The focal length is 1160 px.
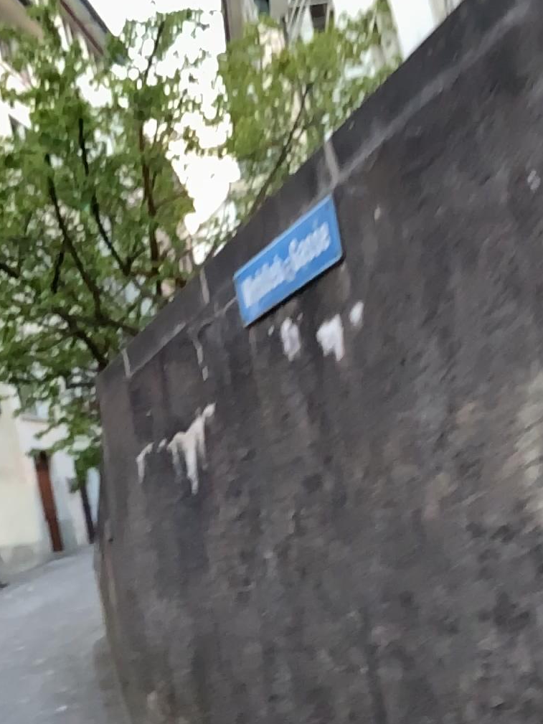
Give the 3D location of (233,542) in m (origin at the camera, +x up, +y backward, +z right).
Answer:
(-0.72, -4.59, -0.15)

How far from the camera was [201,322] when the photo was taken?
4.74 metres

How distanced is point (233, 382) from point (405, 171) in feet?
5.12

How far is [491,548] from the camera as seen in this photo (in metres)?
2.96

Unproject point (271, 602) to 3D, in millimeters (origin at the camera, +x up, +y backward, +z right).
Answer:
(-896, -4266, 0)

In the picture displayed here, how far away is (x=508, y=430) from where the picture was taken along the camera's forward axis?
9.43ft

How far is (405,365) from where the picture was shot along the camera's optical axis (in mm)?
3314

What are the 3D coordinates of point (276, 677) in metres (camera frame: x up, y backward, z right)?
(-1.18, -4.25, 0.02)

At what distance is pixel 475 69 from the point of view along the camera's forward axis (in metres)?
2.93

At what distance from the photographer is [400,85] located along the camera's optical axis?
10.7 ft

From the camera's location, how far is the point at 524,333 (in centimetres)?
280

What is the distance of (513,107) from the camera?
9.14ft

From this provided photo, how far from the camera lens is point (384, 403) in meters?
3.44
